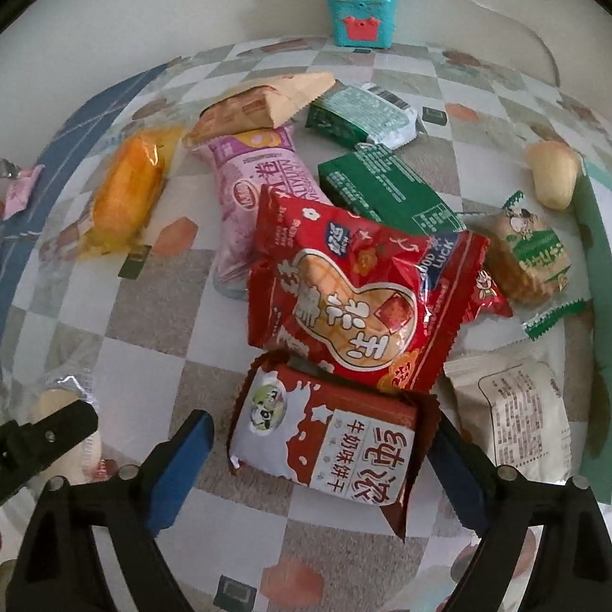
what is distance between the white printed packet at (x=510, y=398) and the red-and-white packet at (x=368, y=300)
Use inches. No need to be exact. ~3 in.
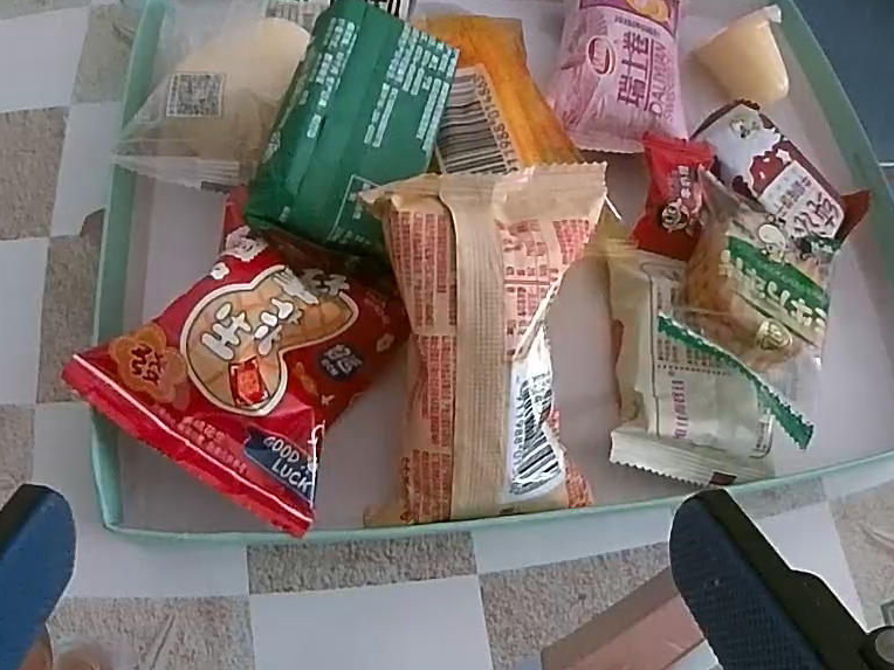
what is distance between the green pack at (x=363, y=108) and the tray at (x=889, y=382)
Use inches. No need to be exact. ~9 in.
